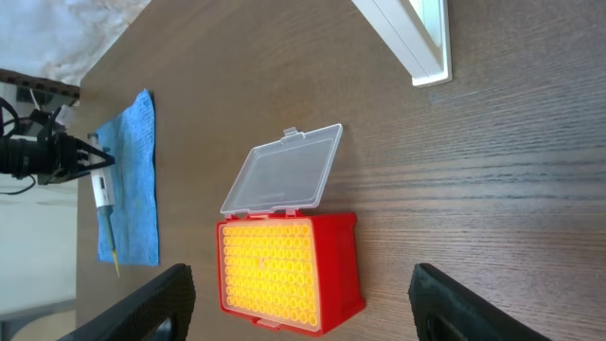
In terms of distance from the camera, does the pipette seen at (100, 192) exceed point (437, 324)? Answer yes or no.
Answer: yes
